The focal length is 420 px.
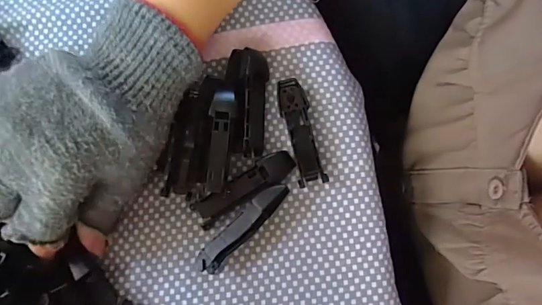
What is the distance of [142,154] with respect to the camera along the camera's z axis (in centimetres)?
22.9

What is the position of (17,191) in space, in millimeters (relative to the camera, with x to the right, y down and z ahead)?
(-125, 19, 207)

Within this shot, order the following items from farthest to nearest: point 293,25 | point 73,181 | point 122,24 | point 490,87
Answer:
point 293,25, point 490,87, point 122,24, point 73,181

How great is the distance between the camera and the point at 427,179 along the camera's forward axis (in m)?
0.307

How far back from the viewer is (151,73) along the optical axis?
0.746ft

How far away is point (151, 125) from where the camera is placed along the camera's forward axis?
0.750ft

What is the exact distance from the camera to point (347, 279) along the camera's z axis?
25.4cm

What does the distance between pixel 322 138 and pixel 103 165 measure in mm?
132

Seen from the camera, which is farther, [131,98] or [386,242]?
[386,242]

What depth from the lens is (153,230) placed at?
0.260 meters

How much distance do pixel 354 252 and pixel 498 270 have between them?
0.082 m

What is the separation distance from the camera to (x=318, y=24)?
0.948 ft

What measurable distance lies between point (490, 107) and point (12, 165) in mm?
269

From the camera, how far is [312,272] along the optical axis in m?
0.255

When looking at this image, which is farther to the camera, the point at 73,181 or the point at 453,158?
the point at 453,158

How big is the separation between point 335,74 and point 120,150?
0.145 m

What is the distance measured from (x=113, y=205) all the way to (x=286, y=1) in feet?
0.575

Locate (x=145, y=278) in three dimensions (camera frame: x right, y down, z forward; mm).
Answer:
(-76, 77, 255)

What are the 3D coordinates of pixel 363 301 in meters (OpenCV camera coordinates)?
(0.055, 0.090, 0.251)

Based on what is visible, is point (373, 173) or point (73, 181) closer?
point (73, 181)

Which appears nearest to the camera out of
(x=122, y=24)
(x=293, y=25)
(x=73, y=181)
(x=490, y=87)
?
(x=73, y=181)

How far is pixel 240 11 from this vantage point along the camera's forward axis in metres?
0.287

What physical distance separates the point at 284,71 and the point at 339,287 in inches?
5.59
